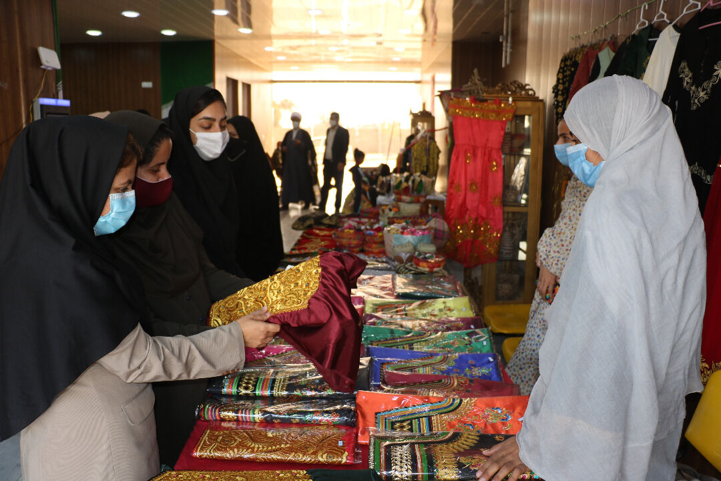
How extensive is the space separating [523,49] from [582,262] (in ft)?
17.5

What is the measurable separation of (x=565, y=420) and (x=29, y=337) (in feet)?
3.47

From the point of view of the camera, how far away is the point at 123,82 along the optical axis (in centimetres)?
1090

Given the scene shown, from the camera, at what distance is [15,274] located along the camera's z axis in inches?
44.2

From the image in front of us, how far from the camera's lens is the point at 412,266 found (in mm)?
3111

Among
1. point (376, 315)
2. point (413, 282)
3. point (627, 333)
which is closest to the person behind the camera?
point (627, 333)

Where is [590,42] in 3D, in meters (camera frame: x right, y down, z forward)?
(1.53, -1.32, 3.86)

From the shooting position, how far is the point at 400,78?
18.9m

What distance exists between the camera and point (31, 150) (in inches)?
46.4

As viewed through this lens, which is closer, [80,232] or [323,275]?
[80,232]

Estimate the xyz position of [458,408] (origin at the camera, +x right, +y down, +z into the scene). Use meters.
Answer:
(0.25, 0.42, 1.46)

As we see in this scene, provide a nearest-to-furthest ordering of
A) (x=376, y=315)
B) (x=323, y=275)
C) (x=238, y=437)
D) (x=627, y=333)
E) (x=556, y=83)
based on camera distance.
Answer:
(x=627, y=333)
(x=238, y=437)
(x=323, y=275)
(x=376, y=315)
(x=556, y=83)

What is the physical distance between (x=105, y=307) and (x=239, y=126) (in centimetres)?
307

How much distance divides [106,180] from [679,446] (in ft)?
6.50

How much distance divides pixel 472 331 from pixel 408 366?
1.17 ft

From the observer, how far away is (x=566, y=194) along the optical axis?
2705mm

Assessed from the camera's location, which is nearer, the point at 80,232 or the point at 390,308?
the point at 80,232

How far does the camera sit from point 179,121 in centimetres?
243

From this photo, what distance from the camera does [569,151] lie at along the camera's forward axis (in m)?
1.69

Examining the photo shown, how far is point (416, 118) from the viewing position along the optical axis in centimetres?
799

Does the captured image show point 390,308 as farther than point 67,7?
No

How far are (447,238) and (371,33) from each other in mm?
6866

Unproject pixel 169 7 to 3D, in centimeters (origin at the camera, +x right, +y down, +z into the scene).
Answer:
(-252, -307, 765)
